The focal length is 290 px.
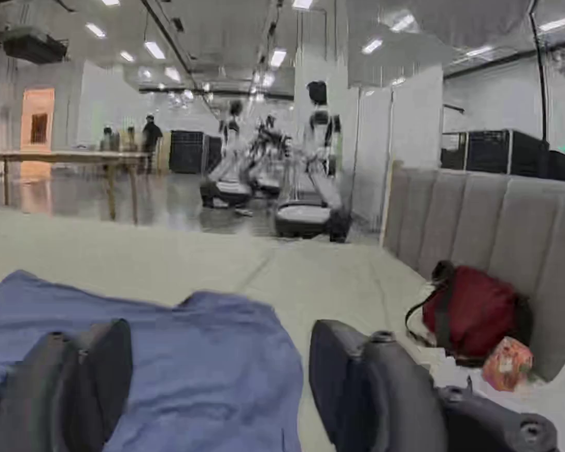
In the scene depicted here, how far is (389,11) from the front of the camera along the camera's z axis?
601.7 cm

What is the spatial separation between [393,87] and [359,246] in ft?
8.920

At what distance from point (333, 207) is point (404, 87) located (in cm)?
160.3

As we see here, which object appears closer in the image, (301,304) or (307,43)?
(301,304)

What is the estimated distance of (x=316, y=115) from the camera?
246.6cm

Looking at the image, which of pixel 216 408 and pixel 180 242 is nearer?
pixel 216 408

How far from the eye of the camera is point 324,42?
546.6cm

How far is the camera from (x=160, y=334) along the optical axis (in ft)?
1.565

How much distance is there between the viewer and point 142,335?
0.463 metres

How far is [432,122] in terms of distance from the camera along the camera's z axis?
2.442 m

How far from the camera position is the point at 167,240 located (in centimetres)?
104.0

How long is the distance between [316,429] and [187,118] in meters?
8.442

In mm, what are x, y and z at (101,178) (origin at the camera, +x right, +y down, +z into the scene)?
(-4222, -1076, 5915)

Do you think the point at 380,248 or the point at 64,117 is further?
the point at 64,117

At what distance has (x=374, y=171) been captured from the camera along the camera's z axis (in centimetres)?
369.0

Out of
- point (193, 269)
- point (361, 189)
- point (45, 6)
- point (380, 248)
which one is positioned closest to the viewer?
point (193, 269)

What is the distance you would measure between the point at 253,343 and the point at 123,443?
11.16 inches

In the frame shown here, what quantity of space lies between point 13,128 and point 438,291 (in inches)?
357.75

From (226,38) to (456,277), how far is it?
9071 mm

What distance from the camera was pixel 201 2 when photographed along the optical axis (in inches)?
237.92

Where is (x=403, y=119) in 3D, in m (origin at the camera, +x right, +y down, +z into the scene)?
(1.373, -1.119, 2.979)

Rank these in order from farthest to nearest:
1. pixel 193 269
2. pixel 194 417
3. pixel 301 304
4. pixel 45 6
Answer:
1. pixel 45 6
2. pixel 193 269
3. pixel 301 304
4. pixel 194 417

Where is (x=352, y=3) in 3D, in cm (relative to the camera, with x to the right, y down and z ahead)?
(205.3, -540.3, 588.9)
